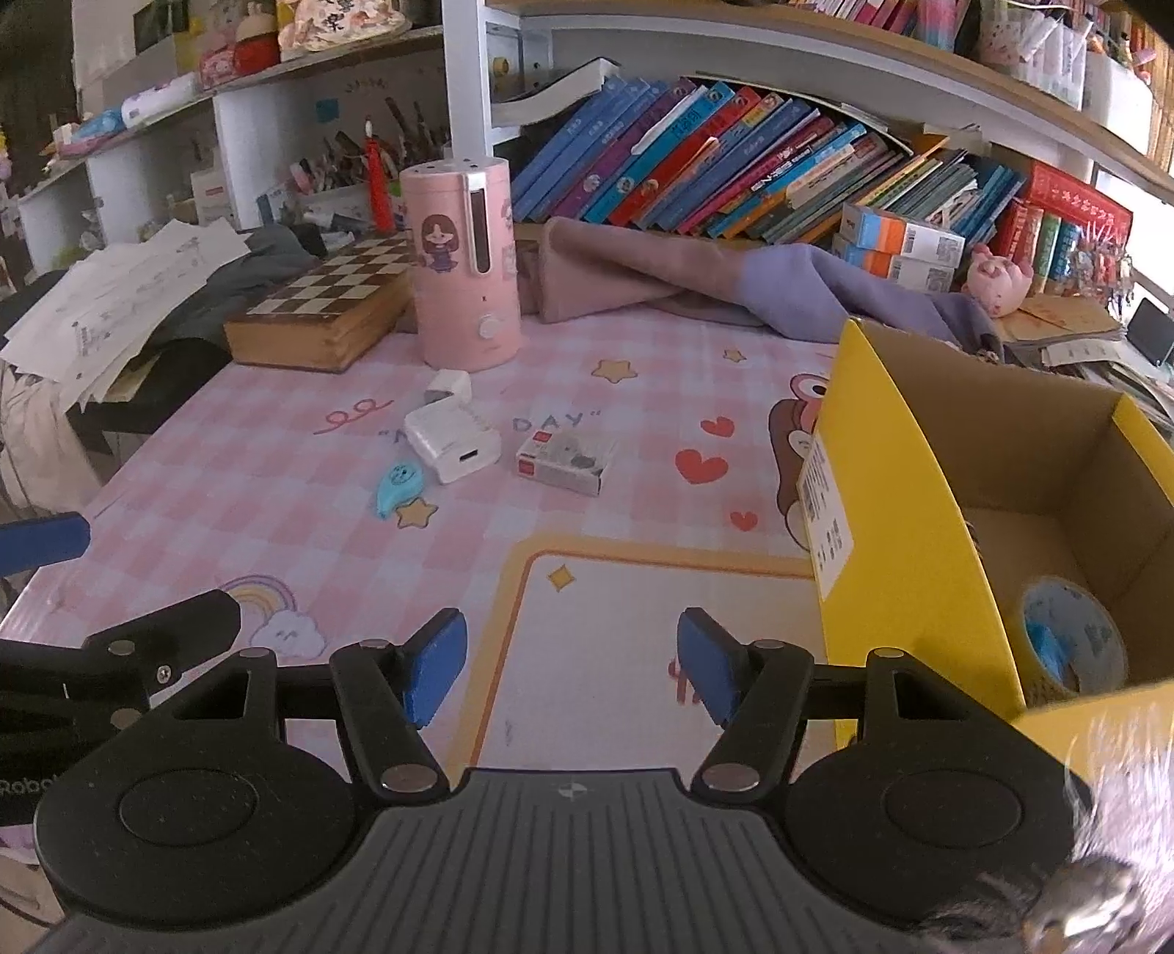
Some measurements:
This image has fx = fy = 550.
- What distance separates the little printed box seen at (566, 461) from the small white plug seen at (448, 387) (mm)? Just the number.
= 106
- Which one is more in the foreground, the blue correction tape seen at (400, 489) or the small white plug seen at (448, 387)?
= blue correction tape
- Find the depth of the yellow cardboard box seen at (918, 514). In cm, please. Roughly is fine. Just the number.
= 17
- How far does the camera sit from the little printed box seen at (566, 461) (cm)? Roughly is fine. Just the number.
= 33
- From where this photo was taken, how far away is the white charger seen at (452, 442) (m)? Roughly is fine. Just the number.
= 0.32
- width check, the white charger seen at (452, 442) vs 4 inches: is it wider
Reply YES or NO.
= NO
